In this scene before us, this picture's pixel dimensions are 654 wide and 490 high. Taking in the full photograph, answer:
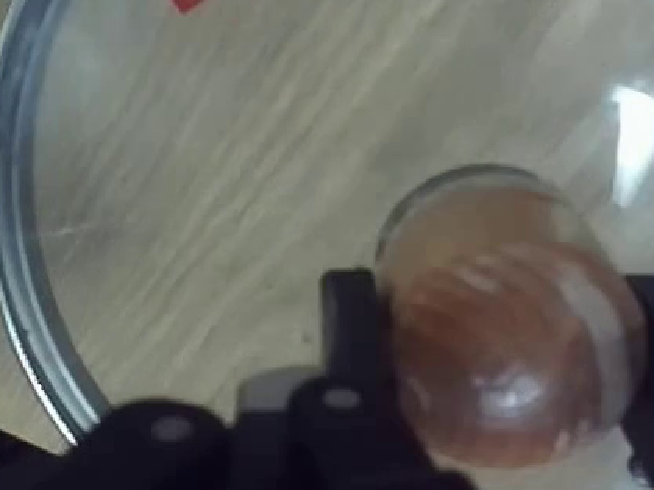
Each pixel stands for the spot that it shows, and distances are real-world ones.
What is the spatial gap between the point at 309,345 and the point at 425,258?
160 mm

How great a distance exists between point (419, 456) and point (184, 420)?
0.03m

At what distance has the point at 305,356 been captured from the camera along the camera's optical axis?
0.32 meters

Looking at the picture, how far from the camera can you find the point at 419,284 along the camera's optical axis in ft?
0.51

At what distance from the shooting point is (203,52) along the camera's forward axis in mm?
269

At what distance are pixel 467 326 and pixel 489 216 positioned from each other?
22 mm

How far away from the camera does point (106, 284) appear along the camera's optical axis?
312 millimetres

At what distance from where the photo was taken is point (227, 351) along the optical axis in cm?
32.1

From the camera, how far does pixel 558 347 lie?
0.15 metres

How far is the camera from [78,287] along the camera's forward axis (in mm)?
314

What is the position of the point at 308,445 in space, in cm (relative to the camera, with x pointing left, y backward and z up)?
(0.2, -11.8, -2.1)

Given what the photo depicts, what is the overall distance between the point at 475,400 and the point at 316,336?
0.548 feet

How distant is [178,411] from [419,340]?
42mm

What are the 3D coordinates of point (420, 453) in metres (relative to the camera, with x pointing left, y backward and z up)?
(-0.009, -0.117, -0.021)

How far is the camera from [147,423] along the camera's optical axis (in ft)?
0.39

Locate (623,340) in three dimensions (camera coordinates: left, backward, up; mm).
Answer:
(-39, -153, -13)

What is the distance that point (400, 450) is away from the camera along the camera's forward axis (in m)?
0.12
